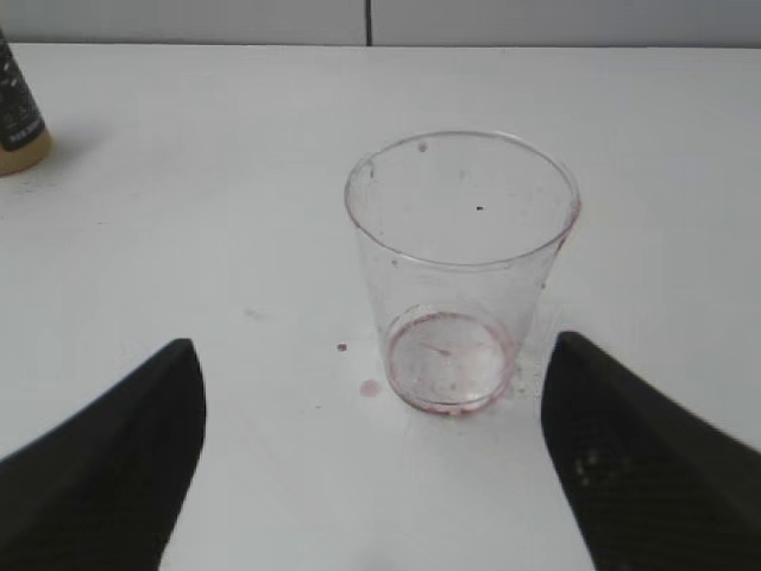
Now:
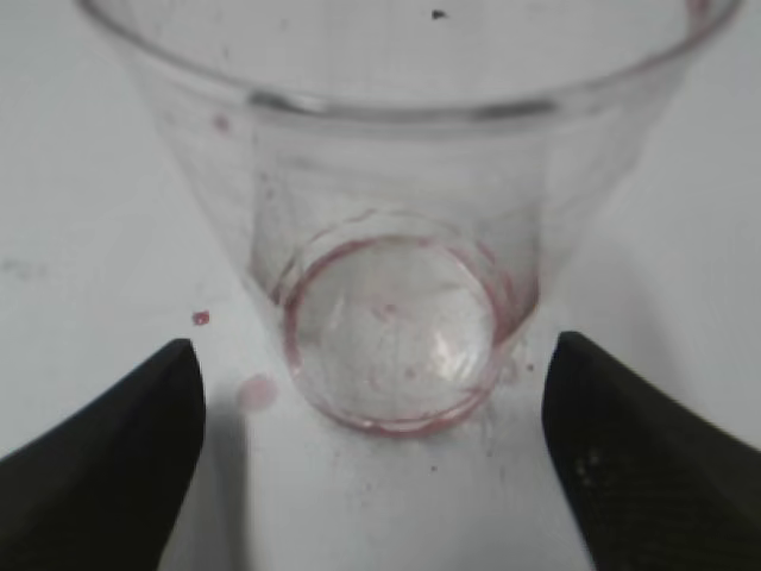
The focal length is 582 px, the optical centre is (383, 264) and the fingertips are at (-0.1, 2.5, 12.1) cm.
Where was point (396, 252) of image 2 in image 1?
[449, 321]
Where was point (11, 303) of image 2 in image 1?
[250, 332]
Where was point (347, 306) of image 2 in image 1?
[421, 347]
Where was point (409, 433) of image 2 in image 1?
[450, 415]
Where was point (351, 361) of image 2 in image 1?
[421, 376]
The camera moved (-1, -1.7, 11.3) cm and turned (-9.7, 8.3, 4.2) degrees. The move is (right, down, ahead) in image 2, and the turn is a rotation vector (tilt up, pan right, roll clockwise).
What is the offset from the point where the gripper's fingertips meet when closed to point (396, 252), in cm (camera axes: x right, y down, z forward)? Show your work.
Match in image 1: (449, 321)
Lens distortion: small
Without the rotation = (449, 321) rotated by (9.7, -8.3, -4.2) degrees = (365, 220)
Parallax in y = 220 - 252 = -32 px
Pixels from centre = 220 - 264 = -44 px
Depth = (focal length × move down - pixels from centre × move ahead) / parallax = (582 × (-1.7) - (-44) × 11.3) / (-32) = (-989.4 - (-497.2)) / (-32) = -492.2 / (-32) = 15.4 cm
Right of the camera = (x - centre x) × depth / focal length = (396 - 383) × 15.4 / 582 = 0.3 cm
Down from the camera = (y - centre y) × depth / focal length = (252 - 264) × 15.4 / 582 = -0.3 cm
From the fingertips = (right, down, depth) - fingertips = (0.3, -0.3, 15.4) - (-0.1, 2.5, 12.1) = (0.4, -2.8, 3.3) cm
Is that point where the fingertips would close? no
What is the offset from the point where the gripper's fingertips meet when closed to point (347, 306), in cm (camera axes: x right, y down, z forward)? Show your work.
Match in image 1: (421, 347)
Lens distortion: small
Without the rotation = (421, 347) rotated by (9.7, -8.3, -4.2) degrees = (339, 248)
Parallax in y = 248 - 306 = -58 px
Pixels from centre = 248 - 264 = -16 px
Depth = (focal length × move down - pixels from centre × move ahead) / parallax = (582 × (-1.7) - (-16) × 11.3) / (-58) = (-989.4 - (-180.8)) / (-58) = -808.6 / (-58) = 13.9 cm
Right of the camera = (x - centre x) × depth / focal length = (347 - 383) × 13.9 / 582 = -0.9 cm
Down from the camera = (y - centre y) × depth / focal length = (306 - 264) × 13.9 / 582 = 1.0 cm
From the fingertips = (right, down, depth) - fingertips = (-0.9, 1.0, 13.9) - (-0.1, 2.5, 12.1) = (-0.8, -1.5, 1.8) cm
Is that point where the fingertips would close? no
